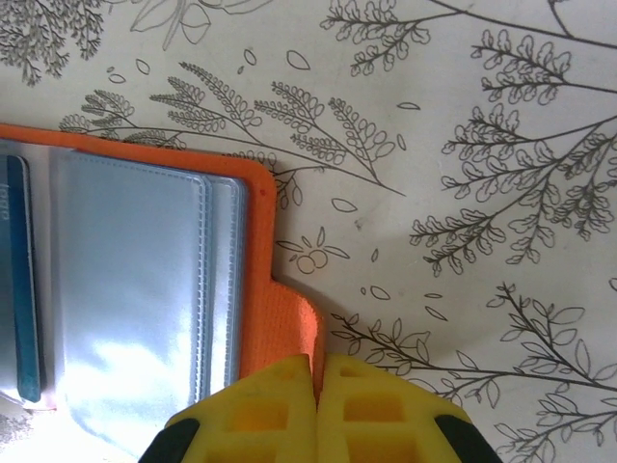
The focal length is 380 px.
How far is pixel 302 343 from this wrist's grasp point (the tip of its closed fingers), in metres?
0.01

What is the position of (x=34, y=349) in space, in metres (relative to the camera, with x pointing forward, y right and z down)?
(0.135, -0.101, 0.043)

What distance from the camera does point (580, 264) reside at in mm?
78

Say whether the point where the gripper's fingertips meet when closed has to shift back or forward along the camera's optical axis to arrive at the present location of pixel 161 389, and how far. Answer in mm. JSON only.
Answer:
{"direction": "forward", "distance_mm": 23}

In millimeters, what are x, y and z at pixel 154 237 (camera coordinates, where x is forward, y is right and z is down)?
(106, -44, 2)

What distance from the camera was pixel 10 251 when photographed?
12.4 cm

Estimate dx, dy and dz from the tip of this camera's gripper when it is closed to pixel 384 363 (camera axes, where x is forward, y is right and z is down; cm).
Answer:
(0.4, 1.8, -0.2)

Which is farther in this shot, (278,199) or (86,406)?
(86,406)

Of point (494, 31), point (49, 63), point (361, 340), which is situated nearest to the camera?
point (494, 31)

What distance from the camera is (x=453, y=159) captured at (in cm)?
8.3

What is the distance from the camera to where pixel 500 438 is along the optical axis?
90 millimetres

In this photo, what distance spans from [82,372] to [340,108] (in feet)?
0.40

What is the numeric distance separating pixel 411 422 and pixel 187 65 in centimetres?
10.0

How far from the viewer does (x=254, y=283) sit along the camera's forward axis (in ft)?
0.34

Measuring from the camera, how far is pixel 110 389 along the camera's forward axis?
125mm

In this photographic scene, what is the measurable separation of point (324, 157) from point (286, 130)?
0.040ft

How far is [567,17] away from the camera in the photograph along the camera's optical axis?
0.237 ft

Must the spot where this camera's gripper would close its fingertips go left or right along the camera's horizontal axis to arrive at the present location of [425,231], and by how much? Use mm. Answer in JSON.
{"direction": "right", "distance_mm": 26}

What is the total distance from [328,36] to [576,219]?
0.223 ft

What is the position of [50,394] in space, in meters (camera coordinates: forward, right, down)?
(0.141, -0.099, 0.062)

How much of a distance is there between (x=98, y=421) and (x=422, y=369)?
11.5 centimetres

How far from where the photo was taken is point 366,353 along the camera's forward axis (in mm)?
98

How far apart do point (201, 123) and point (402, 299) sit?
0.07 metres

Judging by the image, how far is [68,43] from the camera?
11.5 centimetres

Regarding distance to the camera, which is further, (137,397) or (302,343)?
(137,397)

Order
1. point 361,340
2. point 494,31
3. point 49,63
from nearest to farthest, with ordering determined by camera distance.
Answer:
1. point 494,31
2. point 361,340
3. point 49,63

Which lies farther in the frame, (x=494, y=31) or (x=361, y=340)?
(x=361, y=340)
